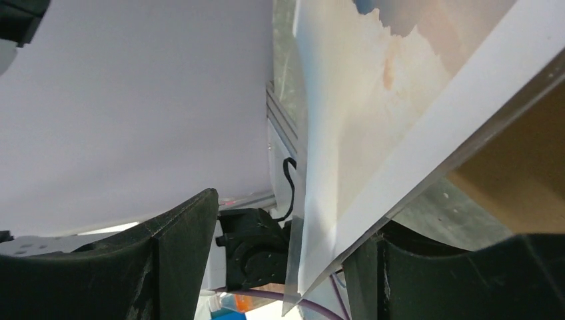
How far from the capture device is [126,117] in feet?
1.532

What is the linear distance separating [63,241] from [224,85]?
0.324m

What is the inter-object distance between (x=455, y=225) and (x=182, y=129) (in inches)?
18.00

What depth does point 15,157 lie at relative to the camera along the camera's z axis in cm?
44.1

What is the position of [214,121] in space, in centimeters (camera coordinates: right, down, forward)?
(-13.6, -6.9, 53.6)

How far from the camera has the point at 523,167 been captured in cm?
13.8

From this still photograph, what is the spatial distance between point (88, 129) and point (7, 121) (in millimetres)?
95

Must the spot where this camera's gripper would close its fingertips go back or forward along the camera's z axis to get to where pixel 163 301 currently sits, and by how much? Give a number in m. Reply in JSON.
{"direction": "back", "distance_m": 0.064}

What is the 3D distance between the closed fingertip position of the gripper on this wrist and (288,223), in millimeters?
210

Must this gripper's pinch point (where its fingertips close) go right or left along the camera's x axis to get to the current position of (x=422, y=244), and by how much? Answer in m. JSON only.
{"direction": "right", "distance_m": 0.042}

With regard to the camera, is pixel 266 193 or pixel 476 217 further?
pixel 266 193

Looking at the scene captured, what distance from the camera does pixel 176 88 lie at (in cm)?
46.6

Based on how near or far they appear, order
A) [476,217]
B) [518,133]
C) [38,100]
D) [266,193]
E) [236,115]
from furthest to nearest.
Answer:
[266,193], [236,115], [38,100], [476,217], [518,133]

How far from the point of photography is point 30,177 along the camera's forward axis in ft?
1.541

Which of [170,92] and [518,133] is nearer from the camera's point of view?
[518,133]

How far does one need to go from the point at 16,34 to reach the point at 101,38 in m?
0.182

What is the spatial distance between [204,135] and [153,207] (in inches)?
8.17

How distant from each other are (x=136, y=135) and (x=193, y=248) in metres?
0.449

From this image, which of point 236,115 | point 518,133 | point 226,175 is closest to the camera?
point 518,133

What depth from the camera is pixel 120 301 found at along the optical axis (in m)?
0.063

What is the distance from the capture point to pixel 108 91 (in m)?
0.430

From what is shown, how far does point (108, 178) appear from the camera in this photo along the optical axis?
527 mm

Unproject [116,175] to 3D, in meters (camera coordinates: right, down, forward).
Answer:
(-0.315, 0.030, 0.529)

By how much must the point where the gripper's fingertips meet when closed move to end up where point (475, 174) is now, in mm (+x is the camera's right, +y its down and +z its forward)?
(113, -10, 14)

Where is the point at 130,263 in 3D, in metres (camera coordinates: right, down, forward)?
(-0.037, 0.024, 0.067)

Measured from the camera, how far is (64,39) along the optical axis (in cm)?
36.8

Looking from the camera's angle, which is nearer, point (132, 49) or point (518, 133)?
point (518, 133)
